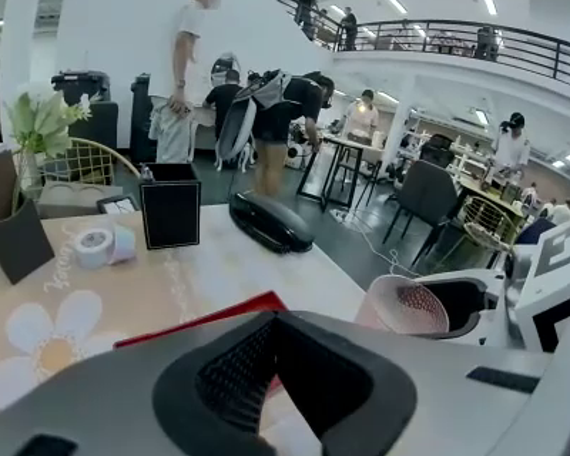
Q1. Need depth of the point at (391, 191) from the camera. In m, please. Round it. Just the number.
A1. 3.6

Q2. distance from camera to the point at (358, 207) (m)? Round it. Just the number.
A2. 2.6

Q3. I want to know how far the point at (309, 317) is from the point at (358, 207). In m, please. Round it. Just the number.
A3. 2.6

Q4. Is the point at (309, 317) further away from the camera than the point at (421, 84)?
A4. no

